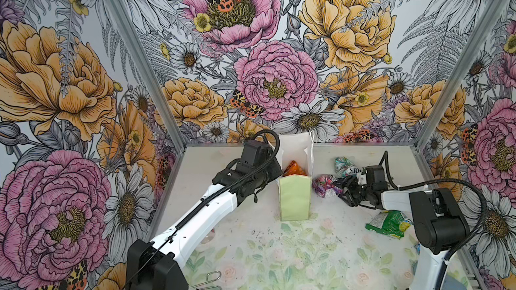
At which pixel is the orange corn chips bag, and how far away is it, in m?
(293, 168), 0.990 m
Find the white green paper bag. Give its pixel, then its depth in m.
(295, 190), 0.810 m
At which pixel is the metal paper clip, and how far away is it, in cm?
(200, 285), 82.6 cm
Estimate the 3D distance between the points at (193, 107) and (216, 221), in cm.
74.7
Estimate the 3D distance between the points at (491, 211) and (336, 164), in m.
0.567
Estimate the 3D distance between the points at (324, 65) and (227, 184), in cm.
65.7
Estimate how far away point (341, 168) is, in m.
1.102
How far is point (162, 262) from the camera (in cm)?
41.6
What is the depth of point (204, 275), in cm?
84.2
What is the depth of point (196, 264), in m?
0.869
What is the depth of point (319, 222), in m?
0.975
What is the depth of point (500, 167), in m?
0.810
